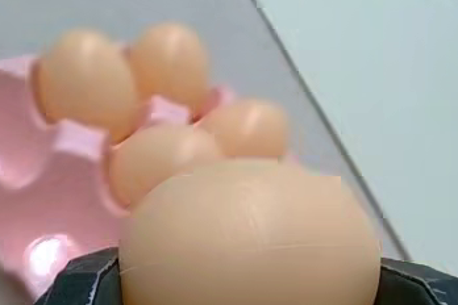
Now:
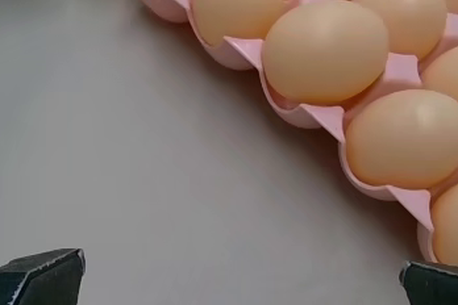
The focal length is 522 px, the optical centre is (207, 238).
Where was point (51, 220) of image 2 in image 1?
out of view
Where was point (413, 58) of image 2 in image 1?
out of view
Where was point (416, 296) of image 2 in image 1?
on the gripper
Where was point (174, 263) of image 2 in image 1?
out of view
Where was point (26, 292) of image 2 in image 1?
on the gripper
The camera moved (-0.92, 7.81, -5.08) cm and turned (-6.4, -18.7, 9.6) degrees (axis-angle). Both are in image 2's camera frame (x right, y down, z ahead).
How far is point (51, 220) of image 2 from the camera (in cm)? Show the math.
In image 1: out of view, so can't triangulate
Estimated depth ~ 20.0 cm
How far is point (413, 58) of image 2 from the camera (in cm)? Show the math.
In image 1: out of view, so can't triangulate
Estimated depth ~ 21.3 cm
